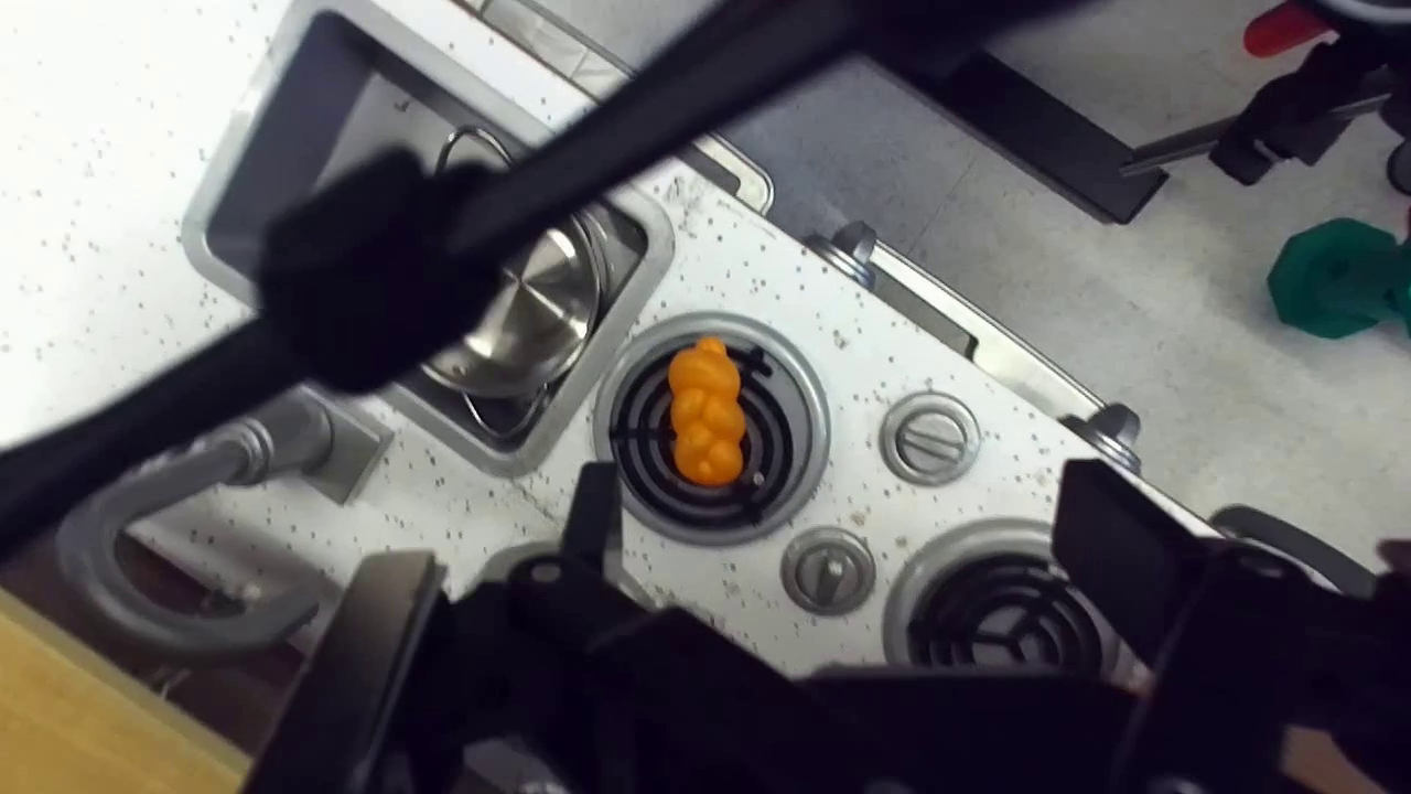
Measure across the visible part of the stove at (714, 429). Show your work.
Actual size ≈ 13.4 cm
Edges: (656, 325), (771, 531)
Apparent size = √((771 - 656)² + (531 - 325)²) = 236 px
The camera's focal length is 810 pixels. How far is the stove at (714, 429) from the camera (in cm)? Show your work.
Depth = focal length × actual size / apparent size = 810 × 13.4 / 236 = 46.0 cm
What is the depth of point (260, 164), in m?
0.476
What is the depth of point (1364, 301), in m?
0.840
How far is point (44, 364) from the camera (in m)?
0.502
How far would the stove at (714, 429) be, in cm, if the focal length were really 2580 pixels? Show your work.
Depth = focal length × actual size / apparent size = 2580 × 13.4 / 236 = 146.5 cm
